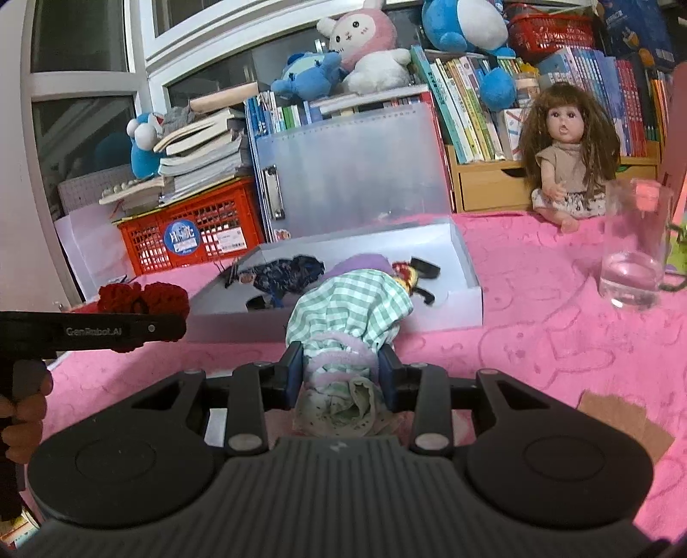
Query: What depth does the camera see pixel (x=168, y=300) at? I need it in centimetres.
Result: 21.8 cm
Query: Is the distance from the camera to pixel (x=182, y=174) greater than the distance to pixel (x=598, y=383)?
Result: yes
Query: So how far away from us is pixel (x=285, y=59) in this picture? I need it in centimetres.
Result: 70.1 cm
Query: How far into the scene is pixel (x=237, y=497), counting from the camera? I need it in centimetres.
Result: 4.0 cm
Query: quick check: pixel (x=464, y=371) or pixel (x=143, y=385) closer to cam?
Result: pixel (x=464, y=371)
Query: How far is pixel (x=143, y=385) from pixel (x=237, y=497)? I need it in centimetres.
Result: 28.1 cm
